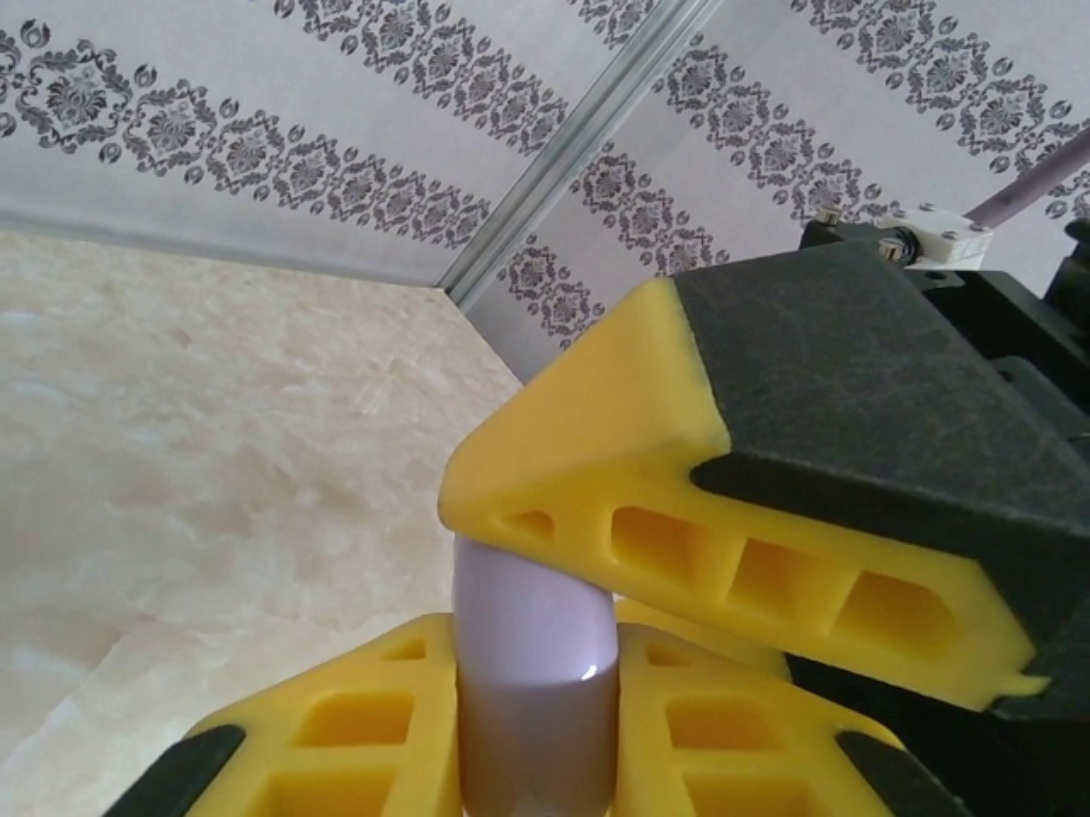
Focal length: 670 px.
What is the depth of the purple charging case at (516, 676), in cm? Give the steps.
Real size ≈ 1.8 cm
Edge pixels: (460, 676), (617, 676)
Apparent size = 617 - 460 = 157 px
Distance from the camera = focal length * real size / apparent size = 670 * 1.8 / 157 = 7.7 cm
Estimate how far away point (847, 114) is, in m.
0.623
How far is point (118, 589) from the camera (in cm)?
27.6
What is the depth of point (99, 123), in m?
0.405
